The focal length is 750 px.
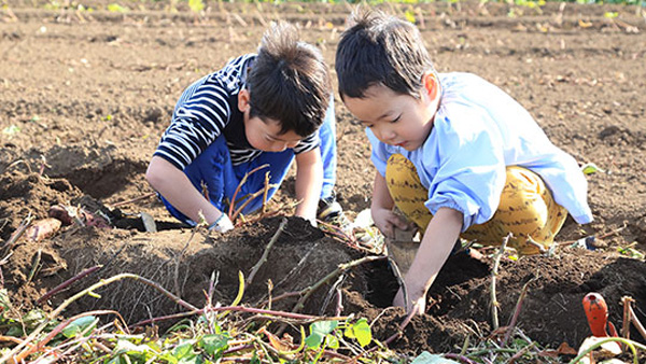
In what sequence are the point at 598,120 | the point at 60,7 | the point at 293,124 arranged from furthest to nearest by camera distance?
the point at 60,7 > the point at 598,120 > the point at 293,124

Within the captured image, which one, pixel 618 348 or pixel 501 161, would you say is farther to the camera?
pixel 501 161

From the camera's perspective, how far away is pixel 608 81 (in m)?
5.33

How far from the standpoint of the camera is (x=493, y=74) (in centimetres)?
549

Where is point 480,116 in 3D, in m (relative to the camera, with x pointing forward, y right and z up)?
(2.45, 0.51, 0.21)

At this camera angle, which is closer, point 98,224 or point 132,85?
point 98,224

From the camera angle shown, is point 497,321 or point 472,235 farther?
point 472,235

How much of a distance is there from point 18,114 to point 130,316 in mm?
2790

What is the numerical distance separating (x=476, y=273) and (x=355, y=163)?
1.68 metres

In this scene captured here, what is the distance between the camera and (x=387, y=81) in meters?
2.28

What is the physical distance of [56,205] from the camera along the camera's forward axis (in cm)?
287

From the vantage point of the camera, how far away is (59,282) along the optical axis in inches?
90.5

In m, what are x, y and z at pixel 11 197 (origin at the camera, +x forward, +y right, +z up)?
(3.03, -1.25, -0.06)

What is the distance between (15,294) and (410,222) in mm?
1351

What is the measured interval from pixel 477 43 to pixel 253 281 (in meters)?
4.61

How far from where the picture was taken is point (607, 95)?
4.99 m

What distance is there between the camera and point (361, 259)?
237 cm

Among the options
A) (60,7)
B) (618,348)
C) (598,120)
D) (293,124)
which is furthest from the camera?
(60,7)

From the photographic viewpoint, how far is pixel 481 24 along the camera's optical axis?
7094 mm

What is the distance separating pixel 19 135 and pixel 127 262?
2304 mm

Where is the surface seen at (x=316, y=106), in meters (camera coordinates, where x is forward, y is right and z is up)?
(2.59, -0.02, 0.26)

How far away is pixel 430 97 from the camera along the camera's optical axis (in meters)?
2.41

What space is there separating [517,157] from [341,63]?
75 centimetres
